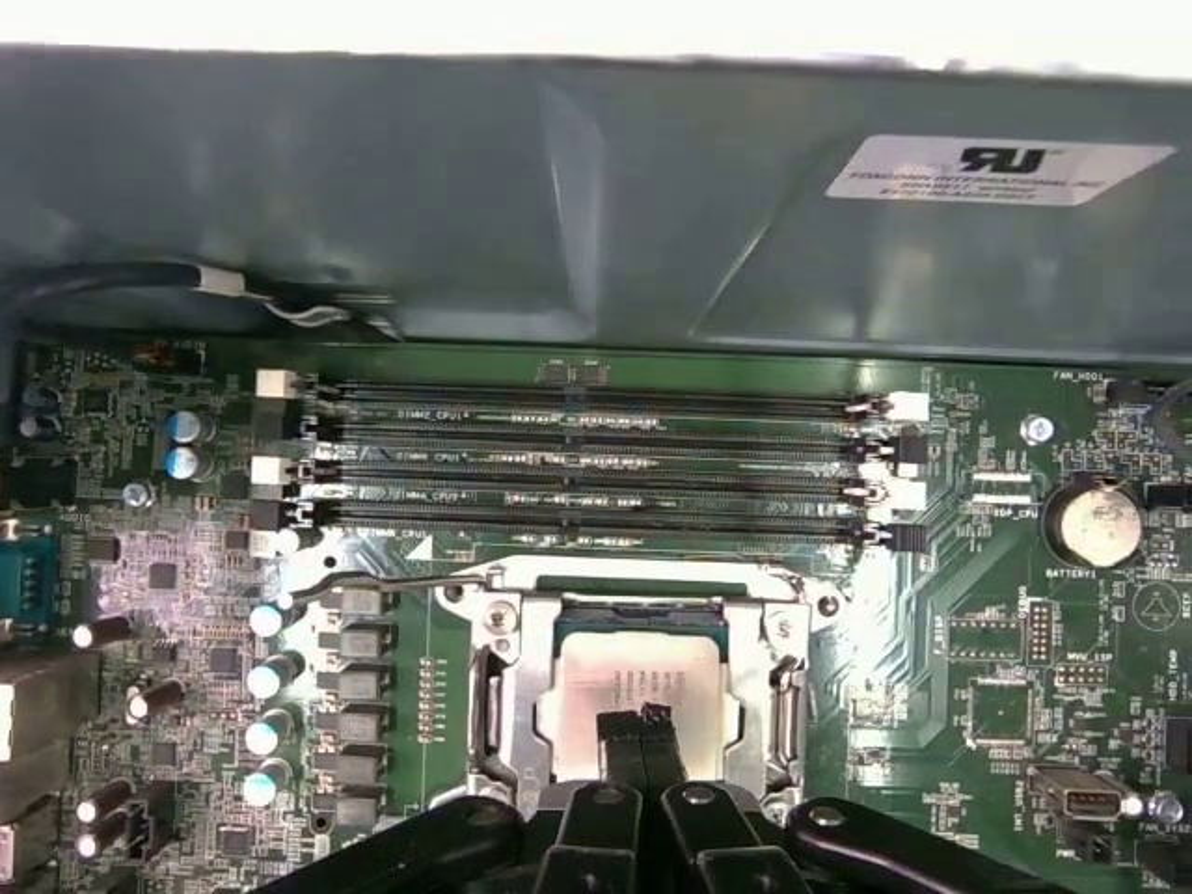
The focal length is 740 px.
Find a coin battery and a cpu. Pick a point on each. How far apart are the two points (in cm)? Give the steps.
Coin battery: at (1094, 524), depth ~ 18.1 cm
Cpu: at (600, 671), depth ~ 17.9 cm
Gap in the image plane ~ 12.7 cm
Depth gap = 18.1 - 17.9 = 0.2 cm
Total distance = sqrt(gap in the image plane**2 + depth gap**2) = sqrt(12.7**2 + 0.2**2) = 12.7 cm
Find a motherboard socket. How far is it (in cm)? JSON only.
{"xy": [487, 701], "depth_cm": 18.3}
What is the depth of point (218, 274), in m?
0.143
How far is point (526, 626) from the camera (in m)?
0.179
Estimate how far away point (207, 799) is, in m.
0.186
